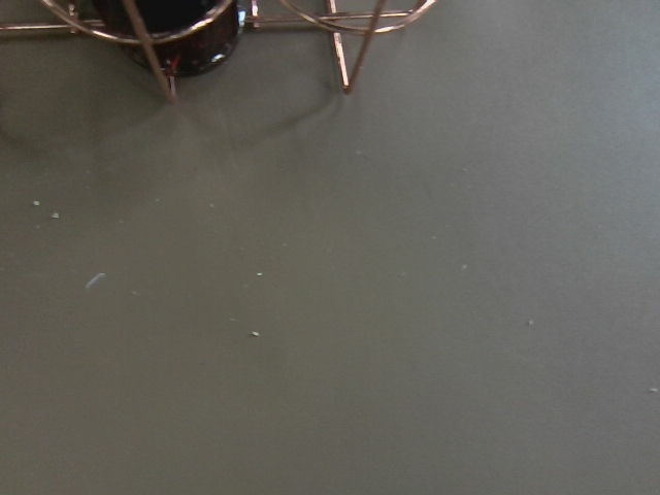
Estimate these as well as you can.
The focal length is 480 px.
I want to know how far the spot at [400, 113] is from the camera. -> 0.265 meters.
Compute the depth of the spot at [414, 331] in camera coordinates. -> 0.248 meters.
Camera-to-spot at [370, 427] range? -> 0.238 meters.
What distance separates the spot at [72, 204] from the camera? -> 0.231 meters.
